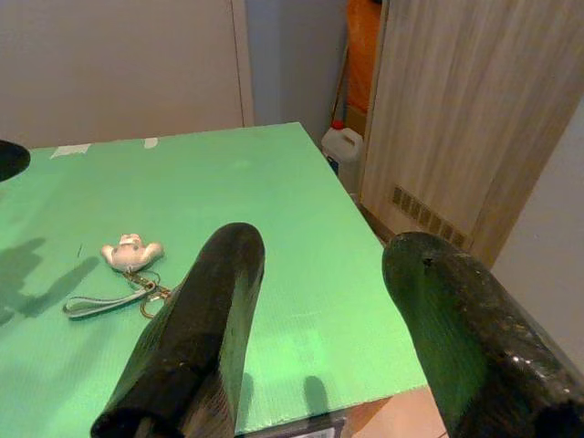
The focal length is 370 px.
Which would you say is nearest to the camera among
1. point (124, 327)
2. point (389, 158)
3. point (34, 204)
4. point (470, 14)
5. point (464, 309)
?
point (464, 309)

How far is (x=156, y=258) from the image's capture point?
35.2 centimetres

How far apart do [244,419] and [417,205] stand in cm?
73.3

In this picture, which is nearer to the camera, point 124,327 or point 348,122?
point 124,327

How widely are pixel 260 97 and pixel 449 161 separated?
559 mm

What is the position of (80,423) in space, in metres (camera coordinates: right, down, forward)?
(-0.135, 0.134, 0.237)

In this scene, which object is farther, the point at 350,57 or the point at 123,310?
the point at 350,57

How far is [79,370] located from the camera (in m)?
0.265

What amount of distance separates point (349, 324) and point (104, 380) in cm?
18.4

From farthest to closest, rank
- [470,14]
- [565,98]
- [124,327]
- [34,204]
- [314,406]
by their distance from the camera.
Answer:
1. [470,14]
2. [565,98]
3. [34,204]
4. [124,327]
5. [314,406]

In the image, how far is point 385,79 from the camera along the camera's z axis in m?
0.848

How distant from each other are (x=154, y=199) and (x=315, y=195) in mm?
191

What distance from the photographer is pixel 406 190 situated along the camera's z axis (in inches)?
35.15

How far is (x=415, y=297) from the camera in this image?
84 millimetres

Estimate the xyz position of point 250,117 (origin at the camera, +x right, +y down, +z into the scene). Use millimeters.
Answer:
(-118, -285, 1082)

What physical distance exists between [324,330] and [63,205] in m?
0.336

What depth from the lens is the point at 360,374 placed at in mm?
265

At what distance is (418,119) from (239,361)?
0.816m

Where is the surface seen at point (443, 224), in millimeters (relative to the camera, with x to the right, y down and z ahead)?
(342, 23, 829)

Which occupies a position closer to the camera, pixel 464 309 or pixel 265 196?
pixel 464 309

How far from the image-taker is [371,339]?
28.7cm

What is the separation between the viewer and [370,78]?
3.177 feet

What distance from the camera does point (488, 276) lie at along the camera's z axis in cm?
7.0
